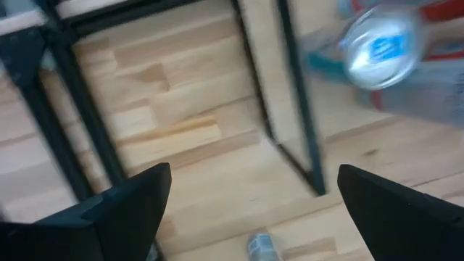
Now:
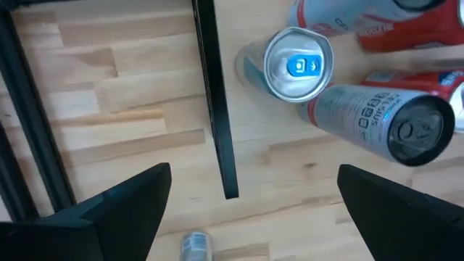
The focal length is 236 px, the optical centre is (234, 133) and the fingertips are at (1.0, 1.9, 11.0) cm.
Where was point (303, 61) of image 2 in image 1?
[386, 43]
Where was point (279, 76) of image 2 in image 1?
[361, 63]
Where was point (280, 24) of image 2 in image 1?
[330, 11]
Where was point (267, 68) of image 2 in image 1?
[347, 56]
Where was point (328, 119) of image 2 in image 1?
[403, 101]
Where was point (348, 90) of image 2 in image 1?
[422, 67]
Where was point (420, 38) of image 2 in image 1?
out of view
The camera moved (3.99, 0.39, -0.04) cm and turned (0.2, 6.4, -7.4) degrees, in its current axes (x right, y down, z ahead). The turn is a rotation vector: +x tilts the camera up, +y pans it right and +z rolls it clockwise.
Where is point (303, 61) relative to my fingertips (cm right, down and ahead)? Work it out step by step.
In image 1: (386, 43)
Lens distortion: small
Without the rotation = (386, 43) rotated by (-0.2, -6.4, 7.4) degrees = (360, 67)
Shift in x = 360 - 303 = 57 px
Pixels from centre = 360 - 234 = 126 px
Depth = (focal length * move right - pixels from centre * move ahead) / shift = (236 * 3.99 - 126 * (-0.04)) / 57 = (941.64 - (-5.04)) / 57 = 946.68 / 57 = 16.6 cm
Right of the camera = (x - centre x) * depth / focal length = (303 - 234) * 16.6 / 236 = 4.9 cm
Down from the camera = (y - centre y) * depth / focal length = (61 - 133) * 16.6 / 236 = -5.1 cm
From the fingertips = (right, down, depth) - fingertips = (4.9, -5.1, 16.6) - (1.0, 1.9, 11.0) = (3.9, -7.0, 5.6) cm
Between the fingers? no
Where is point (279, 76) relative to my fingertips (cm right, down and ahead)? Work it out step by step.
In image 1: (361, 63)
Lens distortion: small
Without the rotation = (361, 63) rotated by (-0.2, -6.4, 7.4) degrees = (336, 82)
Shift in x = 336 - 279 = 57 px
Pixels from centre = 336 - 234 = 102 px
Depth = (focal length * move right - pixels from centre * move ahead) / shift = (236 * 3.99 - 102 * (-0.04)) / 57 = (941.64 - (-4.08)) / 57 = 945.72 / 57 = 16.6 cm
Right of the camera = (x - centre x) * depth / focal length = (279 - 234) * 16.6 / 236 = 3.2 cm
Down from the camera = (y - centre y) * depth / focal length = (76 - 133) * 16.6 / 236 = -4.0 cm
From the fingertips = (right, down, depth) - fingertips = (3.2, -4.0, 16.6) - (1.0, 1.9, 11.0) = (2.2, -5.9, 5.6) cm
Between the fingers? no
